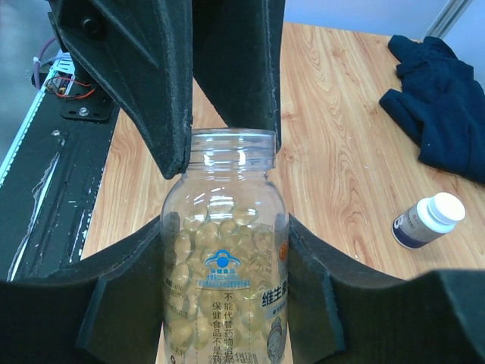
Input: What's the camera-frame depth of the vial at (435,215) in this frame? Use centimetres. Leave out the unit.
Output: 36.0
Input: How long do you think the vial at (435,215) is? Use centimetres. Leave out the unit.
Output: 9.3
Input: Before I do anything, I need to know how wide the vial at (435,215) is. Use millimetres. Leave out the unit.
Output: 49
